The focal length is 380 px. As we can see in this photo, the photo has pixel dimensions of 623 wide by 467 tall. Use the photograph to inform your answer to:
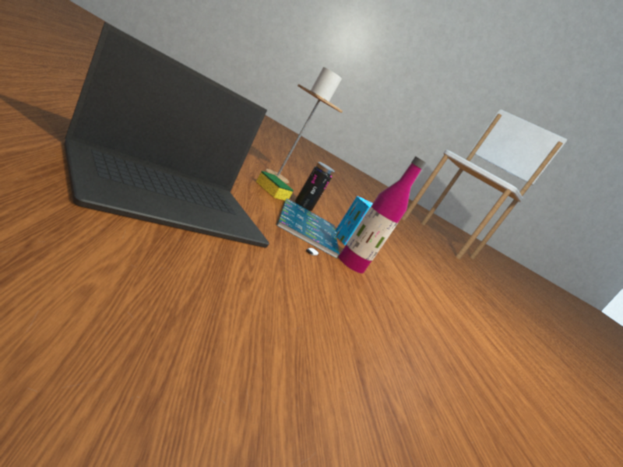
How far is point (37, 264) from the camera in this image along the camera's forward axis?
0.388m

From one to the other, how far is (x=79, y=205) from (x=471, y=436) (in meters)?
0.642

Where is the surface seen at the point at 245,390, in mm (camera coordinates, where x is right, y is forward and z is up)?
(-68, 389, -162)

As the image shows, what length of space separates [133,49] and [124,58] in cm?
2.3

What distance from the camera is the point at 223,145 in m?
0.835

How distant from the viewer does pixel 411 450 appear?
0.446 m

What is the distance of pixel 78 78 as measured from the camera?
110.9cm

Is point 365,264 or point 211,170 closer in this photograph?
point 211,170

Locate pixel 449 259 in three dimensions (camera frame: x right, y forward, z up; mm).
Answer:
(679, 1852, -128)

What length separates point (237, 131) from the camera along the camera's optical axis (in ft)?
2.750

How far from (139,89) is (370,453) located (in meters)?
0.691

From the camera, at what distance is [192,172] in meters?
0.822

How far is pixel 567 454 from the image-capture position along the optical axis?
0.659m

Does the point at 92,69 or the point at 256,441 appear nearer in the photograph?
the point at 256,441

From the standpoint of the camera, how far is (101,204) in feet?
1.755

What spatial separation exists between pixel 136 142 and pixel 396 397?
646mm

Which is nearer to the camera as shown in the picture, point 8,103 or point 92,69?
point 92,69
